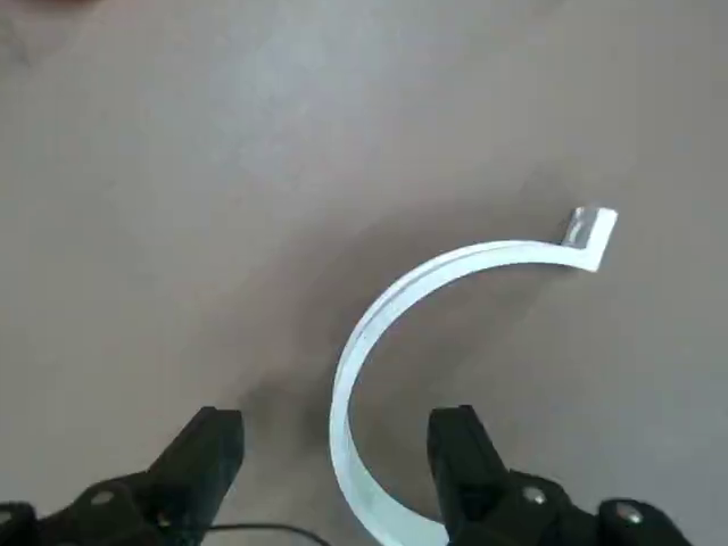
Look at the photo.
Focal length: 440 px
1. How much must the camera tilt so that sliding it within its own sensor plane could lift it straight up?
about 79 deg
